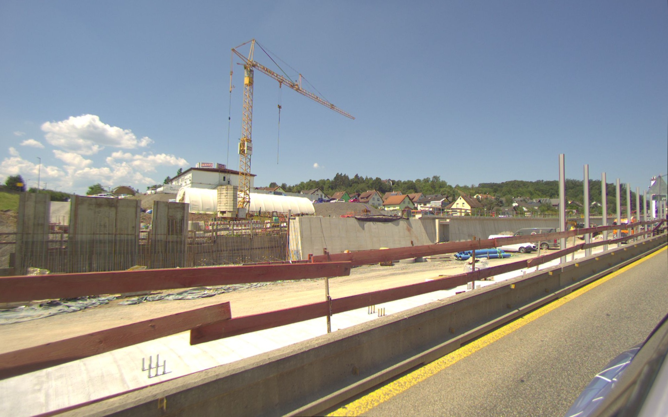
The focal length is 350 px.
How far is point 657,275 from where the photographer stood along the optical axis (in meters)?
7.82

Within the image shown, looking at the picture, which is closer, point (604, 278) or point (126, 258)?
point (604, 278)

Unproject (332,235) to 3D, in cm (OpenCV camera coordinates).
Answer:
(28, 304, 3552)

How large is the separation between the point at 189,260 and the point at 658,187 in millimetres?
31154

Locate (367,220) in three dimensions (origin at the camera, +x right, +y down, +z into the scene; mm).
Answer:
(4287, 1797, 39400)

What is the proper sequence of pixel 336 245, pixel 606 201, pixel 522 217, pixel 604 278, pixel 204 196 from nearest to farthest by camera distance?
pixel 604 278 → pixel 606 201 → pixel 336 245 → pixel 204 196 → pixel 522 217

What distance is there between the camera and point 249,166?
4747 cm

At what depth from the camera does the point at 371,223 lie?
1566 inches

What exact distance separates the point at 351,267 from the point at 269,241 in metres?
12.0

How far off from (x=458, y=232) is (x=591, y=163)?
31081 millimetres

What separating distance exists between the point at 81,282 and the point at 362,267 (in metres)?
17.3

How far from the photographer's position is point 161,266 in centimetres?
2657

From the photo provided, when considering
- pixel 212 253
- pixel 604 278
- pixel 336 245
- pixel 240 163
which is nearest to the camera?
pixel 604 278

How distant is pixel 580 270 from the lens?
6891mm

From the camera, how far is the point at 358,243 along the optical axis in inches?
1485

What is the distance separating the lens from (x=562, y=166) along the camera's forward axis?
18.6 m

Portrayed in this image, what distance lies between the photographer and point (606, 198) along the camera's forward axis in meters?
25.0

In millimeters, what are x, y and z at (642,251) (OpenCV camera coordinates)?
(10078, 1455, 11136)

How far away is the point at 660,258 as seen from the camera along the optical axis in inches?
419

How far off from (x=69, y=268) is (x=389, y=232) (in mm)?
30884

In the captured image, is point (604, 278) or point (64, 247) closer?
point (604, 278)

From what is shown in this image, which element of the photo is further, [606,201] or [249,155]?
[249,155]

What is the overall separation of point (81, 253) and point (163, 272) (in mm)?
5556
